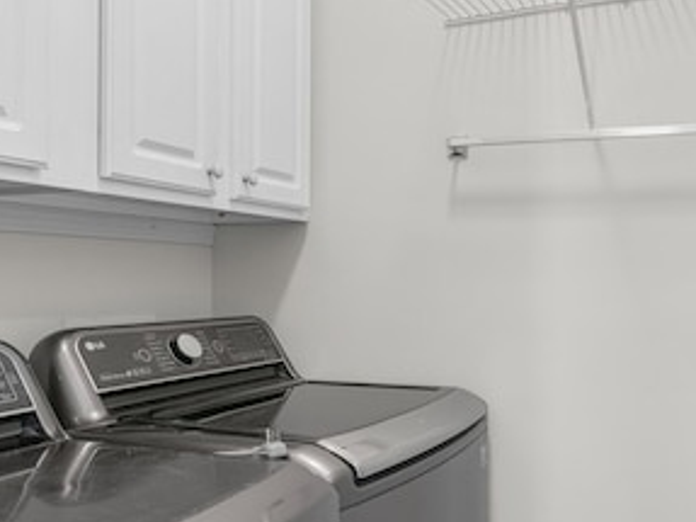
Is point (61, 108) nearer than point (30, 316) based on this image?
Yes

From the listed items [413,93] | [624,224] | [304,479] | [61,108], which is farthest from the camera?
[413,93]

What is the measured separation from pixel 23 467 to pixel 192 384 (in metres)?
0.56

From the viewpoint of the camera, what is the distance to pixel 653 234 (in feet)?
5.14

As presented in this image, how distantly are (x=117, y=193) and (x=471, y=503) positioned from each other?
0.99 m

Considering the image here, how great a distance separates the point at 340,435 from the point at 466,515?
484mm

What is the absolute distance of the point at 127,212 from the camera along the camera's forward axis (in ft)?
5.99

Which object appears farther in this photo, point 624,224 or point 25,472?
point 624,224

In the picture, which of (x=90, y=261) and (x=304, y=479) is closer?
(x=304, y=479)

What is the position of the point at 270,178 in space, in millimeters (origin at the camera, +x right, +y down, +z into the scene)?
(-182, -202, 1829)

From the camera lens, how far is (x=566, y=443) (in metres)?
1.64

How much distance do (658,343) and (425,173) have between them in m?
0.74

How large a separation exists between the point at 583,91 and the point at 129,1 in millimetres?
1003

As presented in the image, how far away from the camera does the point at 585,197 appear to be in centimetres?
166

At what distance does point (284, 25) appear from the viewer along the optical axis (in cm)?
189

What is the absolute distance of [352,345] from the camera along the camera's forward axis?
1946 millimetres

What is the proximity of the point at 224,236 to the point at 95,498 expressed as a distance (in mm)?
1295

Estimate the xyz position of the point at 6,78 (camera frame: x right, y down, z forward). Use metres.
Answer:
(-0.53, -0.29, 1.23)

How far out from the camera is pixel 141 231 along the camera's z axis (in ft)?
6.39

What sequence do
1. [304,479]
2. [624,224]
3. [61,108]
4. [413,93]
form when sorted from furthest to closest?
[413,93]
[624,224]
[61,108]
[304,479]

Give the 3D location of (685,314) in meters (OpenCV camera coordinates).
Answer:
(0.78, 0.12, 1.52)

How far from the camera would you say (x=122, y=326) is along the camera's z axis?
5.28 feet

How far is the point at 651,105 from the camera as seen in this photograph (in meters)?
1.59
